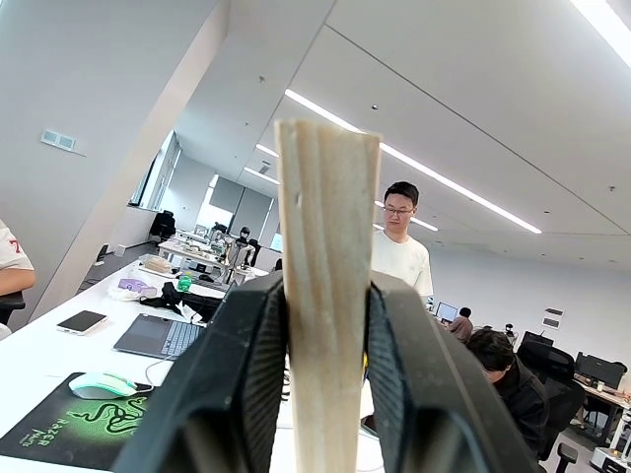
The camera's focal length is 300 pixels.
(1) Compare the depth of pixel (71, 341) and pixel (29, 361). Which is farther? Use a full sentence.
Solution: As for pixel (71, 341) and pixel (29, 361), the farther away is pixel (71, 341).
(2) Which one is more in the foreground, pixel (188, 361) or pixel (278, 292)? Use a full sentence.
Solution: Of the two, pixel (188, 361) and pixel (278, 292), the one nearest the camera is pixel (188, 361).
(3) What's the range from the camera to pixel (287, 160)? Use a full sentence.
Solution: Relative to the camera, pixel (287, 160) sits at a depth of 75mm.
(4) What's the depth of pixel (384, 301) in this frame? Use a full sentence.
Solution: From the lens, pixel (384, 301) is about 74mm away.
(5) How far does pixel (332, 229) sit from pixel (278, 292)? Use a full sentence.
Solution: The estimated distance from pixel (332, 229) to pixel (278, 292) is 23mm.
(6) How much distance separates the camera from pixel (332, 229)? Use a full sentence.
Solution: In this image, the depth of pixel (332, 229) is roughly 78mm.
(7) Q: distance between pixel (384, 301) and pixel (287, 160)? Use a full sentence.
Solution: Pixel (384, 301) and pixel (287, 160) sit about 43mm from each other.
